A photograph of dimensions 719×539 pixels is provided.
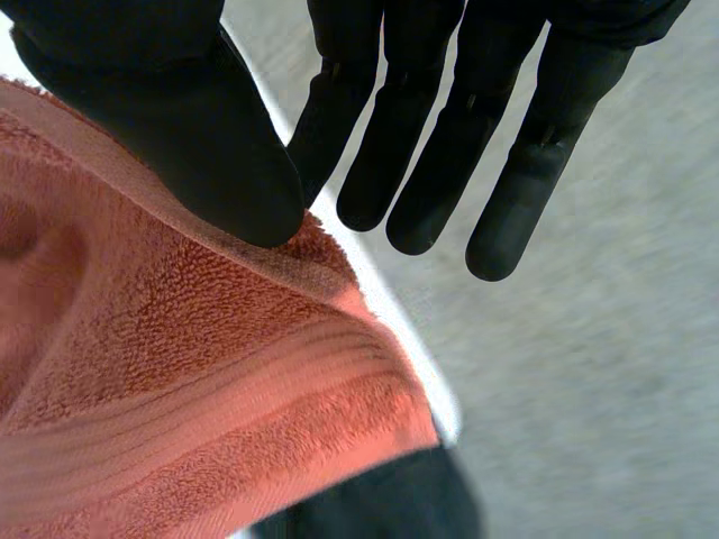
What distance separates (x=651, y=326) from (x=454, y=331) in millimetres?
267

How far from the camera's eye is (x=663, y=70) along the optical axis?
51.9 centimetres

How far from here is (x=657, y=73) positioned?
521 millimetres

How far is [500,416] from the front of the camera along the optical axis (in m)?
0.706

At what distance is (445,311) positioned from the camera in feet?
2.298

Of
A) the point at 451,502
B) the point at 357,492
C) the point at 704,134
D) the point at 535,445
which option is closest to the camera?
the point at 357,492

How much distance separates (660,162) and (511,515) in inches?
23.46

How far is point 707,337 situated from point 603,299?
129 millimetres

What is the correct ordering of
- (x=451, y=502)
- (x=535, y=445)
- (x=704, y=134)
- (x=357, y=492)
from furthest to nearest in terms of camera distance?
(x=535, y=445)
(x=704, y=134)
(x=451, y=502)
(x=357, y=492)

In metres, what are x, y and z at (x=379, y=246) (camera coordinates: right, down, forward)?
(0.038, -0.032, 0.719)

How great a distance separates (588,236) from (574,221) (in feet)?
0.087

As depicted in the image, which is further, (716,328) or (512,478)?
(512,478)

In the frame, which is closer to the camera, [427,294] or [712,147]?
[712,147]

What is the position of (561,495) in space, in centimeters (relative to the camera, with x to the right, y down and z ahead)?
(32.7, 36.6, 69.7)

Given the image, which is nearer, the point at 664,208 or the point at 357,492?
the point at 357,492

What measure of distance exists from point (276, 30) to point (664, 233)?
2.066ft

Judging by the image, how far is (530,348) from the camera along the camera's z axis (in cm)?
66.1

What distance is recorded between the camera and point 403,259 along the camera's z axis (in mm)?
707

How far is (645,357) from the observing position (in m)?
0.601

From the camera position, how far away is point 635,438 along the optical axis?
63.2 cm

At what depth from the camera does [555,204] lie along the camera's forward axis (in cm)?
60.0

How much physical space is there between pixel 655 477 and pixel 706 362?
0.192 meters

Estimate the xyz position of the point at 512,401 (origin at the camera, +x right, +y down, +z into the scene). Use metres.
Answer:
(0.247, 0.213, 0.692)
